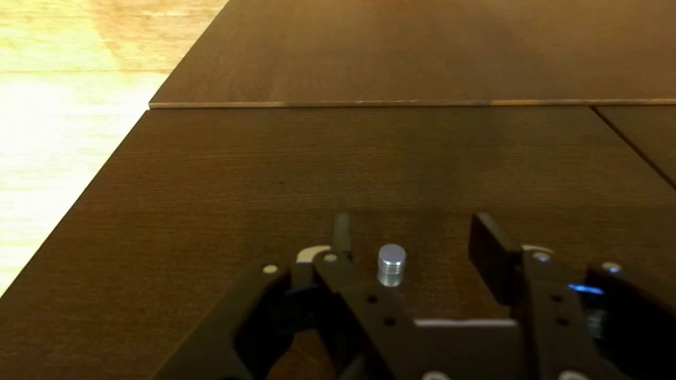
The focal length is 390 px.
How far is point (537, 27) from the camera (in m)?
0.441
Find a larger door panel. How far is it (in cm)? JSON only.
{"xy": [422, 52], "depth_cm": 38.3}
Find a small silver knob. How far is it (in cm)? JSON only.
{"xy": [392, 264], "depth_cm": 16.3}
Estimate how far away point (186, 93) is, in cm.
31.3
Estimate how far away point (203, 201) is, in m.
0.217
